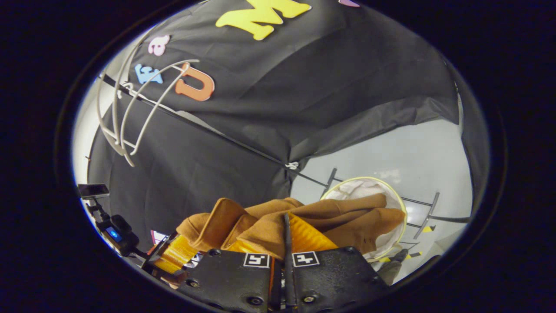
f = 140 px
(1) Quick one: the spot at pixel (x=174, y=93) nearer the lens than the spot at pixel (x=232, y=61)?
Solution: No.
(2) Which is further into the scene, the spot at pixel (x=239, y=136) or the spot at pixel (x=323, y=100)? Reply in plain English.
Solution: In this photo, of the spot at pixel (x=239, y=136) and the spot at pixel (x=323, y=100), the more distant one is the spot at pixel (x=239, y=136).
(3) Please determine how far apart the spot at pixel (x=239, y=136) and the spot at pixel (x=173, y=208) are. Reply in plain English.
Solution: The straight-line distance between the spot at pixel (x=239, y=136) and the spot at pixel (x=173, y=208) is 92.5cm.
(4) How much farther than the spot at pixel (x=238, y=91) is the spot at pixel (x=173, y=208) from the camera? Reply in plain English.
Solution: The offset in depth of the spot at pixel (x=173, y=208) relative to the spot at pixel (x=238, y=91) is 17.9cm.
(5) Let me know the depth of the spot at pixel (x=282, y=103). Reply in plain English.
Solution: The spot at pixel (x=282, y=103) has a depth from the camera of 78.7cm.
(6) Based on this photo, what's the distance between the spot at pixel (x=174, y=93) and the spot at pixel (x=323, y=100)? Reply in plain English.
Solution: The spot at pixel (x=174, y=93) and the spot at pixel (x=323, y=100) are 98.2cm apart.
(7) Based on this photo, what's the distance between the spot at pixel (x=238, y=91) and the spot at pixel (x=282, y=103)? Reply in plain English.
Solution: The distance of the spot at pixel (x=238, y=91) from the spot at pixel (x=282, y=103) is about 27.9cm.
